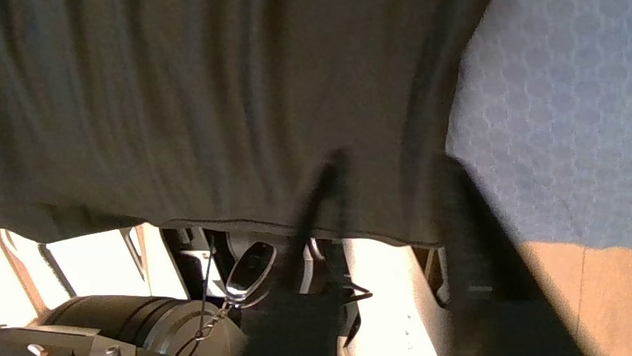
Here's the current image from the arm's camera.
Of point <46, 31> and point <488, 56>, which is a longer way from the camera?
point <46, 31>
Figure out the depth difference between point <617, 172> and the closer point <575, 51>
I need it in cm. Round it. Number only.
2
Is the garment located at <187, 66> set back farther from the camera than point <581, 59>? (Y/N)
Y
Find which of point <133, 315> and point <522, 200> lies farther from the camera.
point <133, 315>
